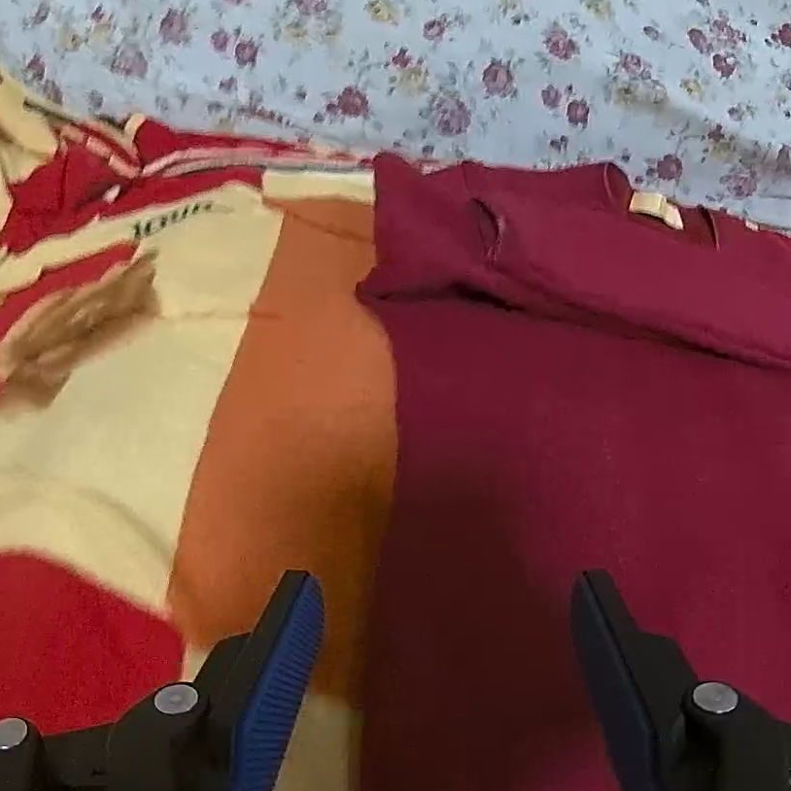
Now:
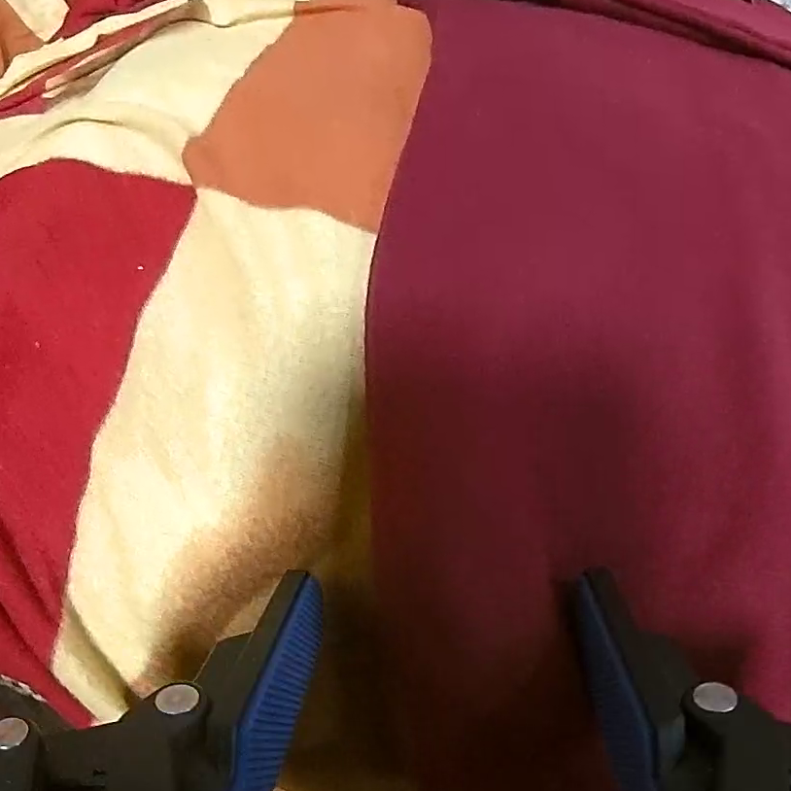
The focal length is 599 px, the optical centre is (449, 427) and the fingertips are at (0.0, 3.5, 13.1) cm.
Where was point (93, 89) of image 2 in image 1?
[52, 408]
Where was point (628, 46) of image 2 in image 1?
[589, 356]
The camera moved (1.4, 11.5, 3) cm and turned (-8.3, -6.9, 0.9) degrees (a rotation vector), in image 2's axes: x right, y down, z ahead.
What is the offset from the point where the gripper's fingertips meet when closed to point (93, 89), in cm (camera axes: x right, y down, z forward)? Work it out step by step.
Same point in image 1: (52, 408)
Lens distortion: too large to triangulate
Depth by eye ≈ 19.7 cm
Right of the camera ≈ -15.6 cm
Down from the camera ≈ -14.8 cm
Offset = (right, down, depth) - fingertips = (-15.6, -14.8, 19.7) - (0.0, 3.5, 13.1) = (-15.6, -18.3, 6.6) cm
Between the fingers? no
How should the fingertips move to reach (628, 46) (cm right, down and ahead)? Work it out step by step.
Same point in image 1: (589, 356)
Lens distortion: too large to triangulate
Depth by eye ≈ 22.6 cm
Right of the camera ≈ 8.2 cm
Down from the camera ≈ -17.6 cm
Offset = (right, down, depth) - fingertips = (8.2, -17.6, 22.6) - (0.0, 3.5, 13.1) = (8.2, -21.1, 9.5) cm
Between the fingers? no
